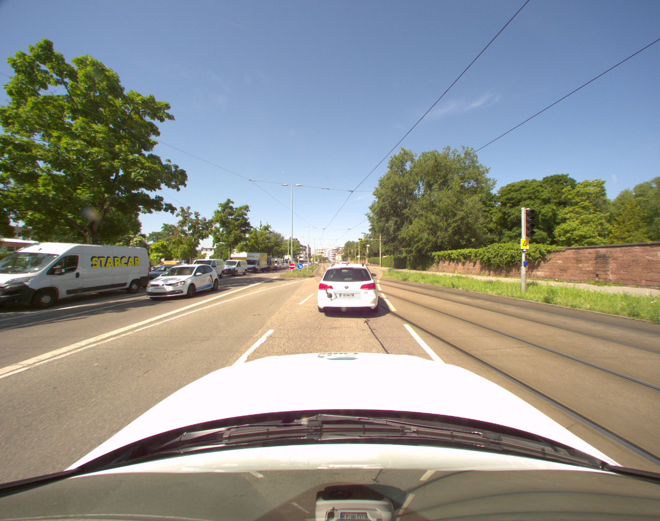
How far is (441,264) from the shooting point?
3032 cm

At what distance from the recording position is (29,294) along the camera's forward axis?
28.4ft

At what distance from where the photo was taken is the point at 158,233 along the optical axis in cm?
7236

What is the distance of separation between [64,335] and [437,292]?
12070 mm

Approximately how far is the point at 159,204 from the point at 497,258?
26329mm

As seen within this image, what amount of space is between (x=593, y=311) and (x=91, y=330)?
12624 mm

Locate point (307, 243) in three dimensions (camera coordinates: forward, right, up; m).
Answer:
(30.90, -3.33, 1.87)

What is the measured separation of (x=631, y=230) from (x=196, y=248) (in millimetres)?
70352

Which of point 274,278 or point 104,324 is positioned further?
point 274,278

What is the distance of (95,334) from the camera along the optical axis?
517 cm

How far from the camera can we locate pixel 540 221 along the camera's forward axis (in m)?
57.9

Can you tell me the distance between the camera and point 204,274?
39.4 feet

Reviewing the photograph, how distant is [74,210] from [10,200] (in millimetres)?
3735

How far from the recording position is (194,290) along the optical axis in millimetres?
11005

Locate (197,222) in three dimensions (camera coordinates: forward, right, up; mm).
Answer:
(24984, -13844, 3641)

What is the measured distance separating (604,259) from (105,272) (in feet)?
80.2

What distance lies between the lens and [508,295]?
381 inches

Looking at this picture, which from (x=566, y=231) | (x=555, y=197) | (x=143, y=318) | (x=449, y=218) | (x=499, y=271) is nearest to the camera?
(x=143, y=318)

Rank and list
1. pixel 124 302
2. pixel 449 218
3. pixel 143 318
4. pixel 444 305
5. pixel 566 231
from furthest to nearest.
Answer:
pixel 566 231 → pixel 449 218 → pixel 124 302 → pixel 444 305 → pixel 143 318

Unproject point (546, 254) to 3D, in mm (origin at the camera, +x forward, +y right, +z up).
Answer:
(15913, 13652, 311)

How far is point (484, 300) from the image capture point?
8.99 m

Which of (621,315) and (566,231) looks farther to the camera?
(566,231)

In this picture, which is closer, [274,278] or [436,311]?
[436,311]
